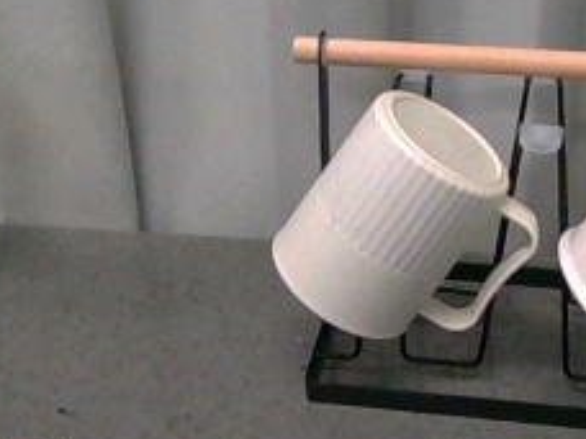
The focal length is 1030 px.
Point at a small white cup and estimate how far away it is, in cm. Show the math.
Pixel: (409, 193)
Endpoints: (341, 327), (481, 140)
Size in the image = √((481 − 341)² + (327 − 140)²) = 234 px
Actual size ≈ 11.4 cm
Distance = focal length × actual size / size in the image = 1030 × 11.4 / 234 = 50.2 cm
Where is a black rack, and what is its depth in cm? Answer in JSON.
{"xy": [533, 365], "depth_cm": 56.9}
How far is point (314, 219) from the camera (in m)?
0.487
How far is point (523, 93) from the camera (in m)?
0.535
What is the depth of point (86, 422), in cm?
53.3
